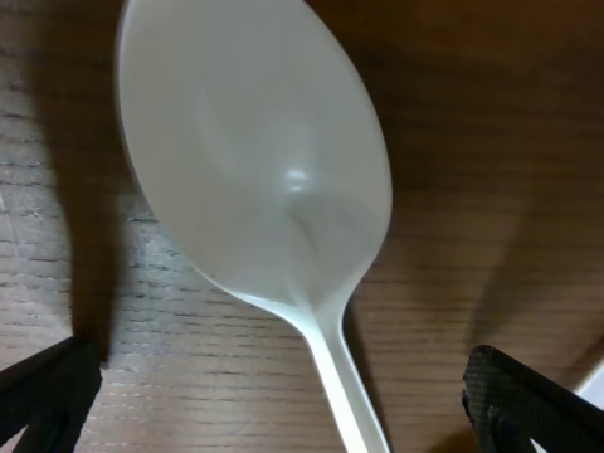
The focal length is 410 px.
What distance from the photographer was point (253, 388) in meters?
0.107

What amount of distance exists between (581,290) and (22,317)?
12.9 centimetres

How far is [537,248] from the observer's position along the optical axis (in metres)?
0.091

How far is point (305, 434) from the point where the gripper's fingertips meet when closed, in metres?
0.037

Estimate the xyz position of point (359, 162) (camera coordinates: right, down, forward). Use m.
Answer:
(0.010, -0.012, 0.075)

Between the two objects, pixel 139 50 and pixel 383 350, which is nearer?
pixel 139 50

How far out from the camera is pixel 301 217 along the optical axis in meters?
0.080

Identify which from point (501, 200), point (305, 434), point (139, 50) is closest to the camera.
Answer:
point (139, 50)

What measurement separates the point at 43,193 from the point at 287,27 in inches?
2.10

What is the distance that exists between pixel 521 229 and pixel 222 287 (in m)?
0.064

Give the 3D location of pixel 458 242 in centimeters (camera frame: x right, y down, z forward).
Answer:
(3.3, 0.3, 8.8)

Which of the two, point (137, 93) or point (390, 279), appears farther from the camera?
point (390, 279)

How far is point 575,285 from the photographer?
97mm

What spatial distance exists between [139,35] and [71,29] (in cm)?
1.0

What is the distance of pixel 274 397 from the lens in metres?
0.109

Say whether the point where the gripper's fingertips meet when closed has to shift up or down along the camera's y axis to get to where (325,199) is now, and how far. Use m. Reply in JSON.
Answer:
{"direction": "up", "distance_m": 0.040}

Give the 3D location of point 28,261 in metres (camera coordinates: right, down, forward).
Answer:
(-0.057, 0.007, 0.081)

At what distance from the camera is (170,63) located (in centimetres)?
6.4

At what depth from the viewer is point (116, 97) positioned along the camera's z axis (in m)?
0.066

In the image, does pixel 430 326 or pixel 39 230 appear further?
pixel 430 326

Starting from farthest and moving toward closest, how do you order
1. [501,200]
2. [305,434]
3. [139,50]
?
[305,434]
[501,200]
[139,50]

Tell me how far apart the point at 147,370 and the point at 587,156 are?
0.107 metres

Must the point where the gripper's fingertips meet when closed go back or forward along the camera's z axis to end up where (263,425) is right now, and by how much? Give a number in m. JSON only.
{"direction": "forward", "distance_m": 0.021}

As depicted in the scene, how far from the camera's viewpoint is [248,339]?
3.83 inches

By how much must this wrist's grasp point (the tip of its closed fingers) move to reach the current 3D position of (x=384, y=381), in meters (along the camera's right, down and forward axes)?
(0.028, 0.007, 0.015)

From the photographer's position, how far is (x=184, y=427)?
0.371 feet

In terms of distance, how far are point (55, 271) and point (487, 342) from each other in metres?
0.103
